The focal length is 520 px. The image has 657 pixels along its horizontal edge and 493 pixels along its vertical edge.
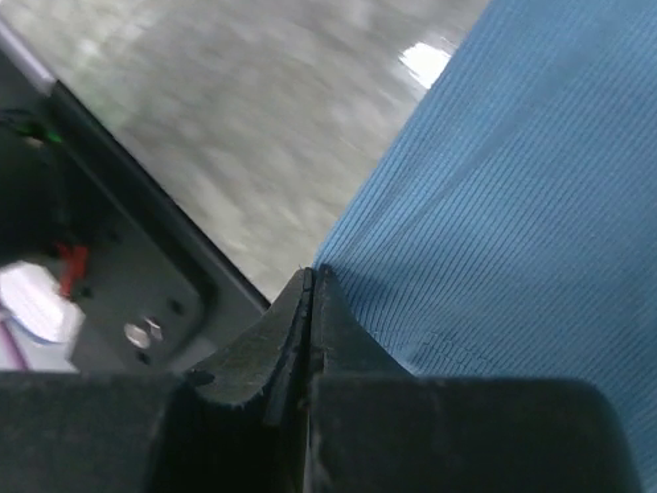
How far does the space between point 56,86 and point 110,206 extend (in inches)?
2.37

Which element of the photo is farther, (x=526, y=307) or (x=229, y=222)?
(x=229, y=222)

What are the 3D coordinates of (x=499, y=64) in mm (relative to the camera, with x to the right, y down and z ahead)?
(43, -46, 127)

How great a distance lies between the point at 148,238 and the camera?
208 mm

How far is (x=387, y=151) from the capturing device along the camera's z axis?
141mm

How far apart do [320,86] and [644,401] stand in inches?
4.92

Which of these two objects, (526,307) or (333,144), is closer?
(526,307)

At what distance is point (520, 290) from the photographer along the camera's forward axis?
13.8 centimetres

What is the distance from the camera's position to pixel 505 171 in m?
0.13

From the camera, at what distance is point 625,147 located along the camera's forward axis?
0.396ft

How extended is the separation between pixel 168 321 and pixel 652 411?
0.566 ft

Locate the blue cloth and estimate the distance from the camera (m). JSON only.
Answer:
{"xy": [562, 168], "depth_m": 0.127}

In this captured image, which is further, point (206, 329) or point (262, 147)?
point (206, 329)

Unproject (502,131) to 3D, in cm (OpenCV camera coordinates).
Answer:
(4.4, -2.9, 13.0)

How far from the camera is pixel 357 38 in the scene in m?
0.15

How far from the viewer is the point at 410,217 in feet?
0.46

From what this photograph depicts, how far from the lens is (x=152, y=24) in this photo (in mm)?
184

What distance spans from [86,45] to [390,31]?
13.2 centimetres
